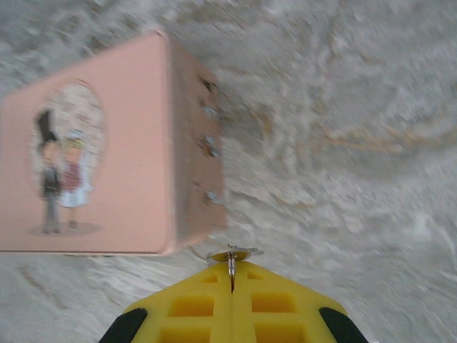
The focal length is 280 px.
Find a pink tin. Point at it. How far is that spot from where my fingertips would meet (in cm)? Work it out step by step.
Where the fingertips would meet: pixel (232, 277), depth ~ 9.3 cm
Pink tin: pixel (119, 128), depth ~ 22.9 cm
Ahead = object depth - fingertip depth = 22.9 - 9.3 = 13.6 cm
Right of the fingertips ~ -9.2 cm
Down from the fingertips ~ -7.1 cm
Straight-line distance = sqrt(ahead**2 + right**2 + down**2) = sqrt(13.6**2 + (-9.2)**2 + (-7.1)**2) = 17.9 cm
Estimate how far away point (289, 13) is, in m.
0.26
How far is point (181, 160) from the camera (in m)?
0.21
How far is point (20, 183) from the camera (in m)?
0.29
